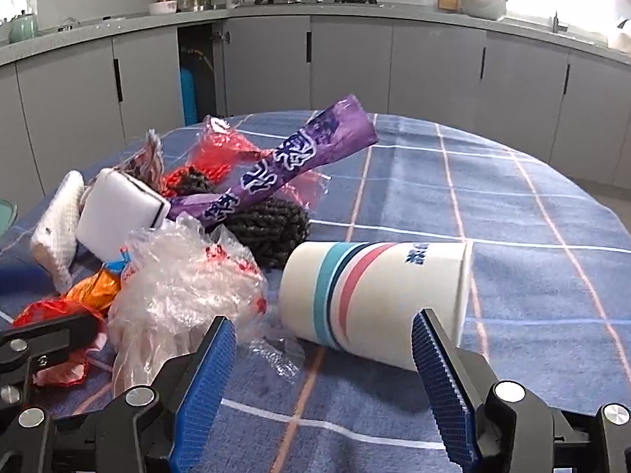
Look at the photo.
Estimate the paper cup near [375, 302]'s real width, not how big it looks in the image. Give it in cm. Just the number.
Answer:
5.5
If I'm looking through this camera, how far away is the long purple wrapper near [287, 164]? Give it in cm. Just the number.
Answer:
26.0
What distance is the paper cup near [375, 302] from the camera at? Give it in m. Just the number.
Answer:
0.161
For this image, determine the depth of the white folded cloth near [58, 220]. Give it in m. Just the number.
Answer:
0.219
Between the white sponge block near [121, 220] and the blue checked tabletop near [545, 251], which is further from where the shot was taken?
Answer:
blue checked tabletop
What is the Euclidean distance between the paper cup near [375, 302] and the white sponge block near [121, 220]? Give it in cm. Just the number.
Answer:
17.2
